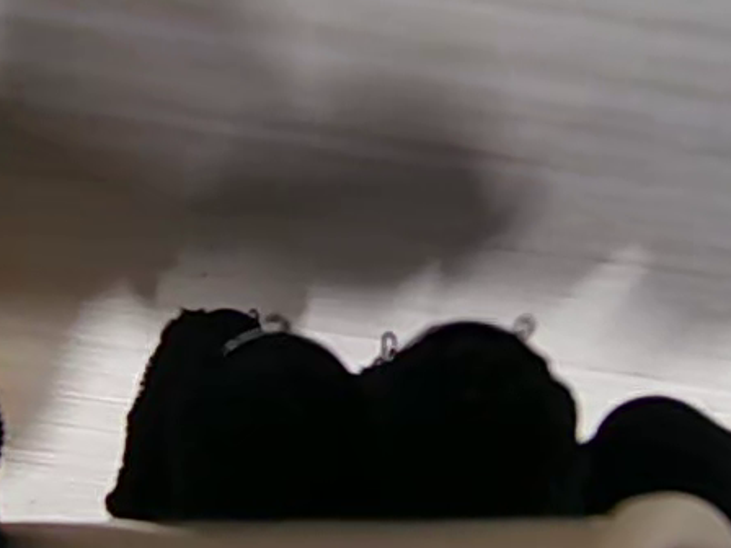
depth from camera for the surface at x=64, y=380
Roughly is fine.
Answer: 7 in
Out of the surface at x=637, y=344 and the surface at x=606, y=12, which one is the farther away?
Answer: The surface at x=637, y=344
How much is the distance from the surface at x=637, y=344 to the surface at x=252, y=28? Roughly is fine.
Answer: 3 in
Find the distance between the surface at x=252, y=28 and the camera. Roughly is fine.
Answer: 3 in
How far is the surface at x=15, y=196 from me, looking through this camera? Roughly is fine.
Answer: 4 in
What depth does the camera see the surface at x=671, y=155 at? Roughly is fine.
Answer: 4 in
distance camera the surface at x=64, y=12
Roughly is fine.
Answer: 3 in
